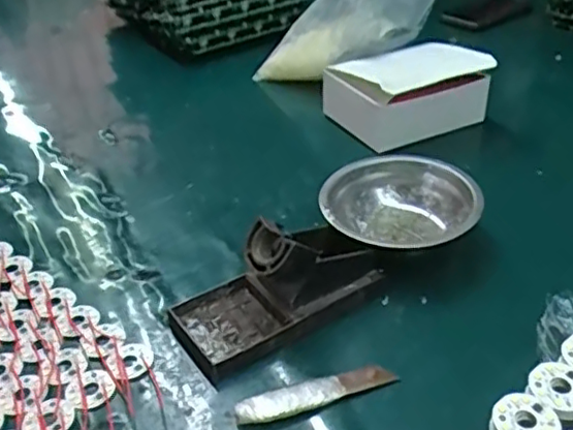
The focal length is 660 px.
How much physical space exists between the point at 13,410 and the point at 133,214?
0.754ft

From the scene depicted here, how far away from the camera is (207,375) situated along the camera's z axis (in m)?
0.436

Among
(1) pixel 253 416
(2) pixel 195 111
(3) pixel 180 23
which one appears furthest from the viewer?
(3) pixel 180 23

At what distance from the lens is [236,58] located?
34.69 inches

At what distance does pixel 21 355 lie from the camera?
455 millimetres

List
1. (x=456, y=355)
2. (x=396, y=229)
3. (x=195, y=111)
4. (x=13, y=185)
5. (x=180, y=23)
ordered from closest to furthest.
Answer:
(x=456, y=355), (x=396, y=229), (x=13, y=185), (x=195, y=111), (x=180, y=23)

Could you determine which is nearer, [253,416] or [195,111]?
[253,416]

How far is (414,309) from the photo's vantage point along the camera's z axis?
0.481 m

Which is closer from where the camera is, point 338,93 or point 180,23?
point 338,93

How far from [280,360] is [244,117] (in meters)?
0.369

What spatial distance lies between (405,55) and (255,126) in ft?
0.593

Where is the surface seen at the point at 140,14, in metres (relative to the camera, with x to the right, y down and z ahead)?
(-0.210, -0.289, 0.960)

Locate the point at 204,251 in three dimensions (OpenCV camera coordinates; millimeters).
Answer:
(-68, 31, 553)

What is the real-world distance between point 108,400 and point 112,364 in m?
0.029

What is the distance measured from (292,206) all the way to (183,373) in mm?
217

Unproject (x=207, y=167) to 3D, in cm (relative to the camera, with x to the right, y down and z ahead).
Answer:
(-7.7, -4.6, 64.2)

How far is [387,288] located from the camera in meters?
0.493

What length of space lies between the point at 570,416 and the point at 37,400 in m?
0.316

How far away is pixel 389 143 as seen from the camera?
2.147 feet

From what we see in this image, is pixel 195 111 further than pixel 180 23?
No

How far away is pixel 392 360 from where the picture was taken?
442mm

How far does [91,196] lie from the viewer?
0.629 metres

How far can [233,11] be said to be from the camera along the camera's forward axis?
0.907 metres
